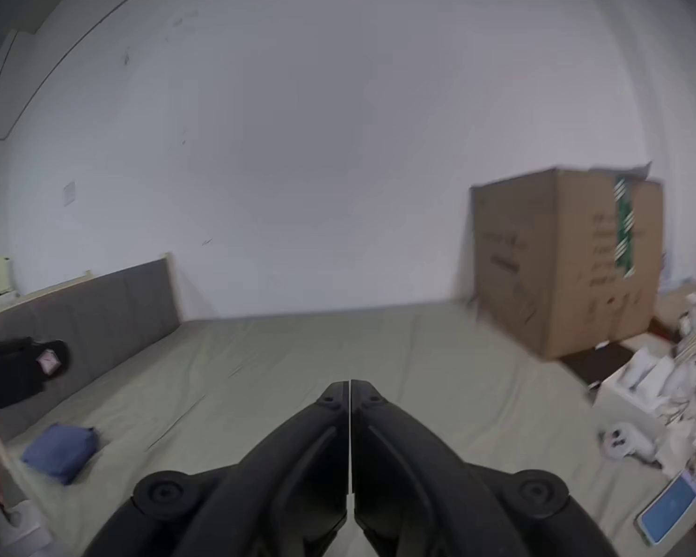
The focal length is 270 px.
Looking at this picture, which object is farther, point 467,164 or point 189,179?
point 189,179

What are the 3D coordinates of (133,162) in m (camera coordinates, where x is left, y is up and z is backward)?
(1.292, 0.693, -1.155)

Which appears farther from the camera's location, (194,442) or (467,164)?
(467,164)

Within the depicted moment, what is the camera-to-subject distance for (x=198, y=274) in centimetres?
125.9

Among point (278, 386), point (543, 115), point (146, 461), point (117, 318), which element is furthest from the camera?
point (543, 115)

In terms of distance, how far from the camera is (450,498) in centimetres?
4.3

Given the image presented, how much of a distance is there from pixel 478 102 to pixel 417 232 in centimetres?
70.1

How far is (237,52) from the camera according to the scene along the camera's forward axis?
0.98 metres

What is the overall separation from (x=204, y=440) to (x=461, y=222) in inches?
47.28

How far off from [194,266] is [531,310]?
4.866 feet

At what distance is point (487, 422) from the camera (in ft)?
1.43

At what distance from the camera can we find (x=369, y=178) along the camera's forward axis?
1090mm

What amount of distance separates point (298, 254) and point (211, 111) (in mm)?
890

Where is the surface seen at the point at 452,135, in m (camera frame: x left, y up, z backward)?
(-0.465, 0.634, -1.008)

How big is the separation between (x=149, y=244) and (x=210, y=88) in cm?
93.3

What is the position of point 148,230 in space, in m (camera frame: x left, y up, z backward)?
(1.150, 0.275, -1.233)

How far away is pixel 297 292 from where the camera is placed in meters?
1.23

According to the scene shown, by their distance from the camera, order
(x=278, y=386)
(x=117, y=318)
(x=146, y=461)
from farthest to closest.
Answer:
(x=117, y=318) → (x=278, y=386) → (x=146, y=461)

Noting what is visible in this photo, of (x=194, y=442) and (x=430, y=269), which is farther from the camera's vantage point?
(x=430, y=269)

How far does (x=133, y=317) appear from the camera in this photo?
0.92m

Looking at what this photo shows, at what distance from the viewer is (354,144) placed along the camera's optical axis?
106.2cm

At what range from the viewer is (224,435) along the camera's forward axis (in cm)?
48.1

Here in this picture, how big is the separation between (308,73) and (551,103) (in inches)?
48.42
